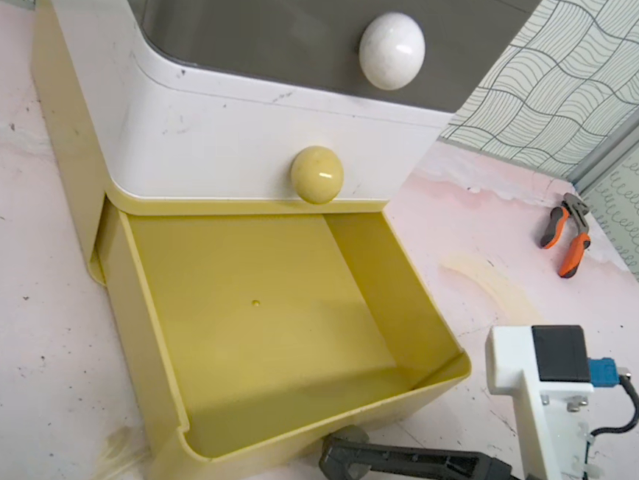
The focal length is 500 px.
The white knob near (391, 46) has a width of 3cm.
